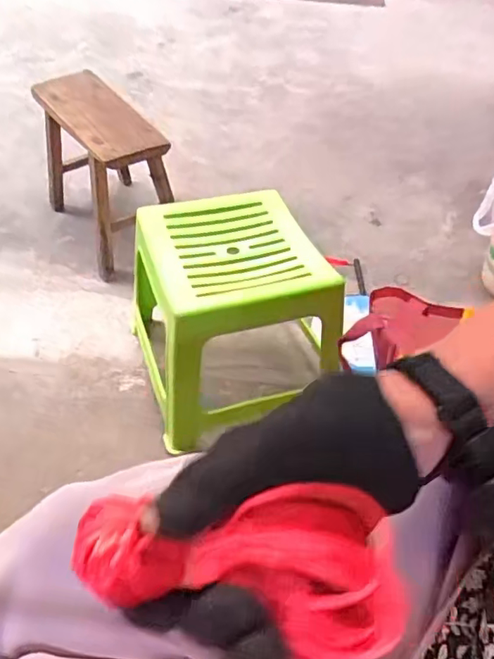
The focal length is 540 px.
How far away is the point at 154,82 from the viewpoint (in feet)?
5.502

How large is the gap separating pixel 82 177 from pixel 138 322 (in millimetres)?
481

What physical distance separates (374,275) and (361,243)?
9.0cm

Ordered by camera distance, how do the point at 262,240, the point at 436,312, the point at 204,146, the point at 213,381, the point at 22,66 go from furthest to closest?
the point at 22,66 → the point at 204,146 → the point at 213,381 → the point at 262,240 → the point at 436,312

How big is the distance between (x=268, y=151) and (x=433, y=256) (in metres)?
0.577

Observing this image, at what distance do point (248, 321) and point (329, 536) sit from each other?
54.7 cm

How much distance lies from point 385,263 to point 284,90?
0.716 m

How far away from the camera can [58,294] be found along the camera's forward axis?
1098 mm

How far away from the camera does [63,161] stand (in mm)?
1188

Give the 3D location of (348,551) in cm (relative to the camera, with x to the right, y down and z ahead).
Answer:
(4.1, 9.0, 22.1)

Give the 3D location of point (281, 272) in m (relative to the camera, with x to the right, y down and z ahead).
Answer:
(0.050, -0.082, 0.787)

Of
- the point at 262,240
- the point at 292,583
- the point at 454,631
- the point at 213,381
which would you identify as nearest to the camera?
the point at 292,583

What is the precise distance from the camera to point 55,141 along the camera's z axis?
116.3 centimetres

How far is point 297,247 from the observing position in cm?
83.5

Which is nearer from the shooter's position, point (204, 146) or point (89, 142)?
point (89, 142)

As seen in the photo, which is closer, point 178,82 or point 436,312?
point 436,312

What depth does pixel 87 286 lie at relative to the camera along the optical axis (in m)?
1.137

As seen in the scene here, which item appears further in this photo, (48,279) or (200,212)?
(48,279)

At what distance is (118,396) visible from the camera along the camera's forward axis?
0.944m

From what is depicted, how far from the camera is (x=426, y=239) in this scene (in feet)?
4.257

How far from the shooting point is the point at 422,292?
123.1cm

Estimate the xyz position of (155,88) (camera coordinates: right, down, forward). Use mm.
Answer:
(-278, -735, 1644)

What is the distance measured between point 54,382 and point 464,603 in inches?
32.33
